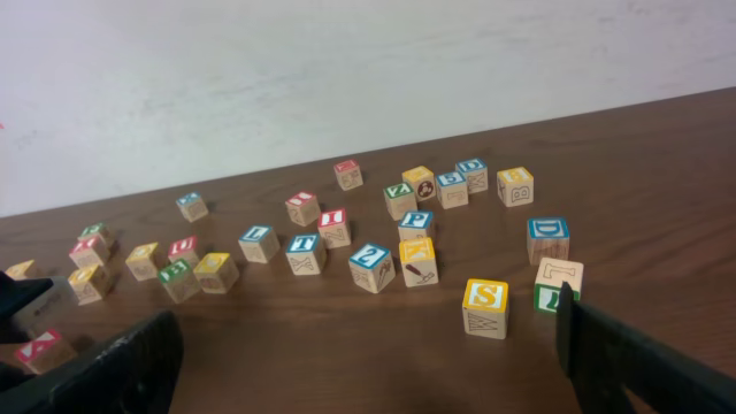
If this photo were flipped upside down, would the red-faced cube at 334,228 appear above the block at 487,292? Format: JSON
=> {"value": "no"}
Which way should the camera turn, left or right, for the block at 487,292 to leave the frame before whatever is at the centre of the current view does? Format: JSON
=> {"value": "left"}
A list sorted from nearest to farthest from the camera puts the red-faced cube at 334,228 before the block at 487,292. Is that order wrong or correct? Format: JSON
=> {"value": "wrong"}
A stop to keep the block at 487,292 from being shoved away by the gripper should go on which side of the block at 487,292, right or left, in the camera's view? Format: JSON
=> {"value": "right"}
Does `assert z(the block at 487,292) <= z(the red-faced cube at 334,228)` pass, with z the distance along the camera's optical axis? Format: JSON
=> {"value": "yes"}
